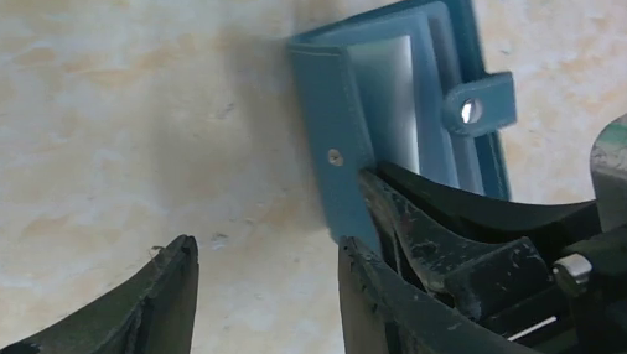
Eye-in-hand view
Find the distance between pixel (105,332) and the camera. Round it. 8 cm
What's the camera's distance to pixel (278,62)? Round it. 27 cm
If you measured from the camera, would pixel (575,55) or pixel (224,149) be closer? pixel (224,149)
What's the length of the vector from pixel (278,62) to pixel (105,332)? Round it. 20 cm
Depth to pixel (127,17), please. Round it. 22 cm
